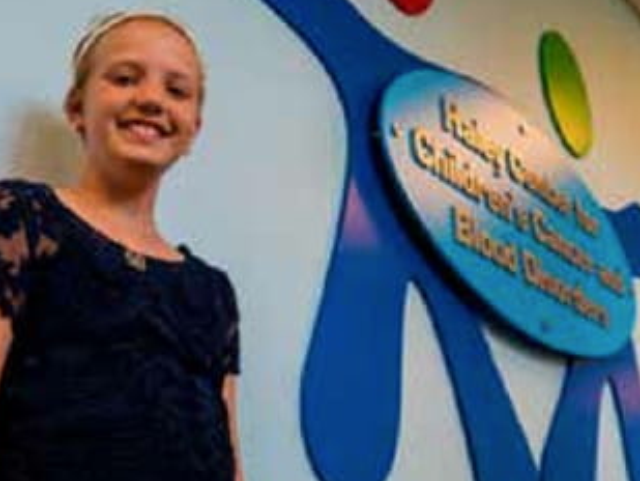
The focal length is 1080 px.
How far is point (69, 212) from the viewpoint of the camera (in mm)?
1099

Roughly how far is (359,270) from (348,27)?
0.45m

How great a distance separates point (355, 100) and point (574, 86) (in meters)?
1.20

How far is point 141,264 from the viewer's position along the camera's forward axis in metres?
1.13

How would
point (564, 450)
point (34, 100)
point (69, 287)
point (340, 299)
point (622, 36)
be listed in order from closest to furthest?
point (69, 287), point (34, 100), point (340, 299), point (564, 450), point (622, 36)

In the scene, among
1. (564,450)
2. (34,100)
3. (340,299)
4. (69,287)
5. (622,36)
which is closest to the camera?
(69,287)

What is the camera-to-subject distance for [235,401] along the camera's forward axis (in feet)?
4.46

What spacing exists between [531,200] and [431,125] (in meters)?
0.42

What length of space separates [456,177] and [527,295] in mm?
307

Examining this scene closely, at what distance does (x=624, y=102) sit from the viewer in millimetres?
3229

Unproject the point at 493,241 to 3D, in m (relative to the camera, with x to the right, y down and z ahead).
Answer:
(0.34, 0.00, 2.14)

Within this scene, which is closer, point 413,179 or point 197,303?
point 197,303

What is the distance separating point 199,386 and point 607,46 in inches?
95.4

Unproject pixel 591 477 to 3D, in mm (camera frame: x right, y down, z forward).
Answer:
(586, 512, 2332)

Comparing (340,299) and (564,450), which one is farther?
(564,450)

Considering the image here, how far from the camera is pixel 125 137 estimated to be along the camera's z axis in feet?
3.86

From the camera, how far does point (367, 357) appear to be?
1.73 metres

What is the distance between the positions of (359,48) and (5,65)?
838 mm

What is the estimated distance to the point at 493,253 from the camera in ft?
6.96

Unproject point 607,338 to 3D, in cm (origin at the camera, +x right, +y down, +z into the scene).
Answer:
(67, 23, 250)

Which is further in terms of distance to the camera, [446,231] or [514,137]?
[514,137]

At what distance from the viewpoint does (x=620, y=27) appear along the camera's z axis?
3.36 m

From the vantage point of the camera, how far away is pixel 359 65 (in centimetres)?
192
